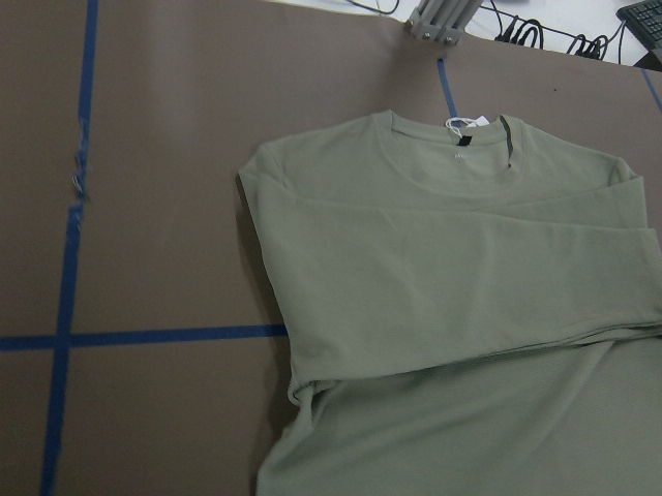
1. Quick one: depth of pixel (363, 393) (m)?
0.393
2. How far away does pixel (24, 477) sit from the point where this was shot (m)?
0.302
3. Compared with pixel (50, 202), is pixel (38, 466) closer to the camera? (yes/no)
yes
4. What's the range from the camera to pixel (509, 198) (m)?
0.547
